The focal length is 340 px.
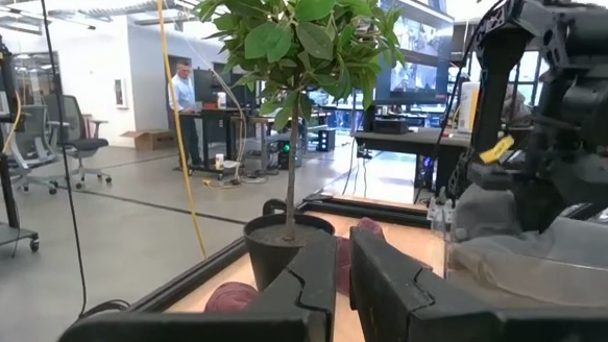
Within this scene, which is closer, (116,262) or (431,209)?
(431,209)

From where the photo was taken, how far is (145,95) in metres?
6.134

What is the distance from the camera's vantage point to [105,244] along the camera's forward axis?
2.659 metres

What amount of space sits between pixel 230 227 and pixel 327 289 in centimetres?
315.6

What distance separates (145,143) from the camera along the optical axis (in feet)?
20.065

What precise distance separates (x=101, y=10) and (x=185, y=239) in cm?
492.9

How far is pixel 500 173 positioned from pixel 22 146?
14.390ft

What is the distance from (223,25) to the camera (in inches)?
15.11

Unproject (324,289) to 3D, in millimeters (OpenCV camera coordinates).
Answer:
(4, 23, 65)

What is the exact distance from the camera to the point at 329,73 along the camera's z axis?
41.1 centimetres

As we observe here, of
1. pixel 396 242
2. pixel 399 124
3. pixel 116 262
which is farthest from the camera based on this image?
pixel 116 262

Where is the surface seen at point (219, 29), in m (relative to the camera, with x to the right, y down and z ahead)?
(-0.096, -0.161, 0.389)

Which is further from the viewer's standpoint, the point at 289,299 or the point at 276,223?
the point at 276,223

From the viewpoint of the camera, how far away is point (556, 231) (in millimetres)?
436

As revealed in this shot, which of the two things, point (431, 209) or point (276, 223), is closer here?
point (276, 223)

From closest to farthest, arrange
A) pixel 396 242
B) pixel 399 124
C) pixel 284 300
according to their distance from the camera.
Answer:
pixel 284 300 < pixel 396 242 < pixel 399 124

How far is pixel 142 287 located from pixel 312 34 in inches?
85.16

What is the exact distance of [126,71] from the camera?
19.486ft

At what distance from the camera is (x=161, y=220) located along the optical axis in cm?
318.7

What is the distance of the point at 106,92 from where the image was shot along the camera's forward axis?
235.32 inches

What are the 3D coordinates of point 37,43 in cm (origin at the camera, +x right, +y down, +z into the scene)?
(-399.5, -191.0, 509.5)

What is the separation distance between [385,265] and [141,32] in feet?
23.019
